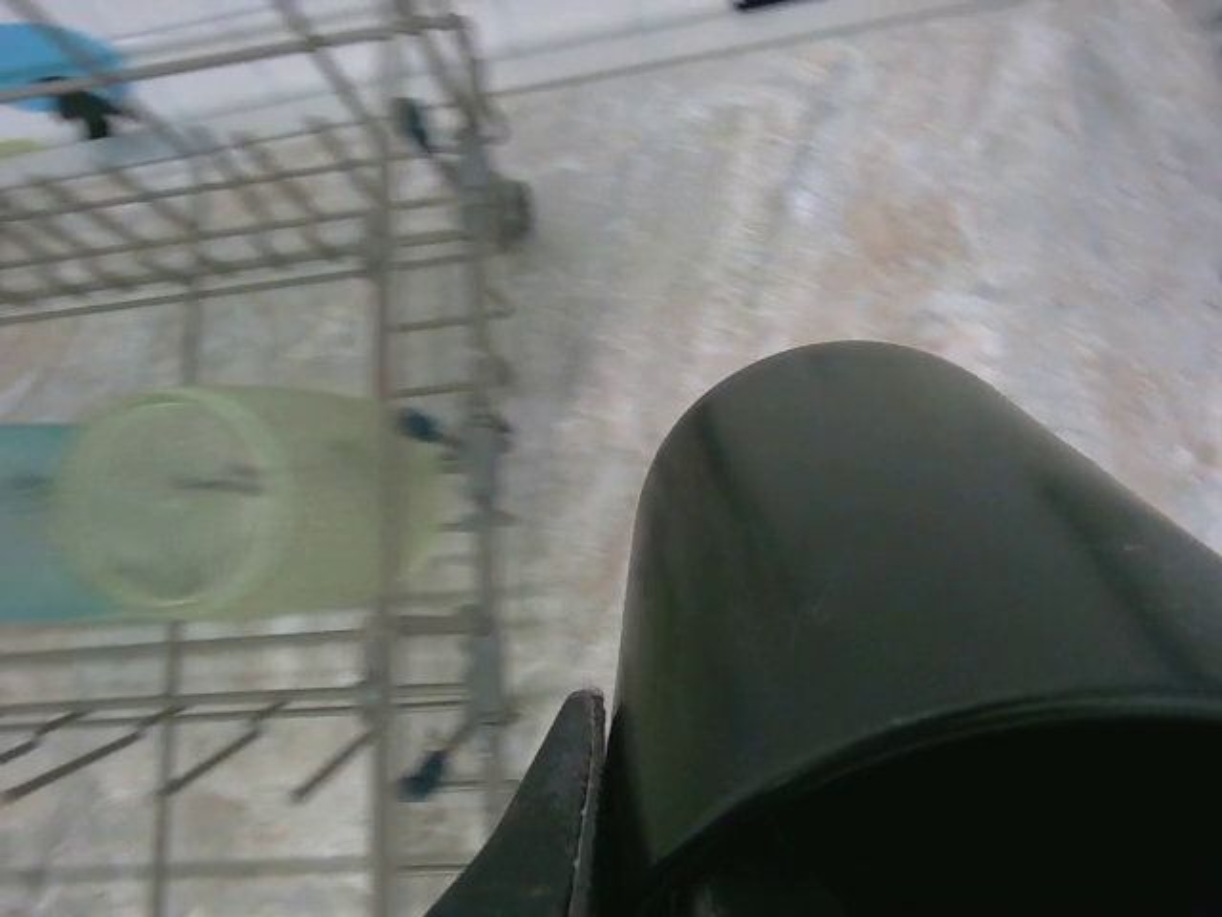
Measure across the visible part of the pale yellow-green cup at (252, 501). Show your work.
Physical size ≈ 5.9 cm
Edge pixels: (252, 388), (252, 616)
Size in pixels = 616 − 388 = 228 px
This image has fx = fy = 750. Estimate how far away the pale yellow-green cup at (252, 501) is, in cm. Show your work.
Distance = focal length × physical size ÷ size in pixels = 750 × 5.9 ÷ 228 = 19.4 cm
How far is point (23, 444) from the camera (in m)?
0.232
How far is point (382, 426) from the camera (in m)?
0.232
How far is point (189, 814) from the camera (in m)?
0.322
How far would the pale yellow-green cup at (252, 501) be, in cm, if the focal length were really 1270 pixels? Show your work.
Distance = focal length × physical size ÷ size in pixels = 1270 × 5.9 ÷ 228 = 32.9 cm
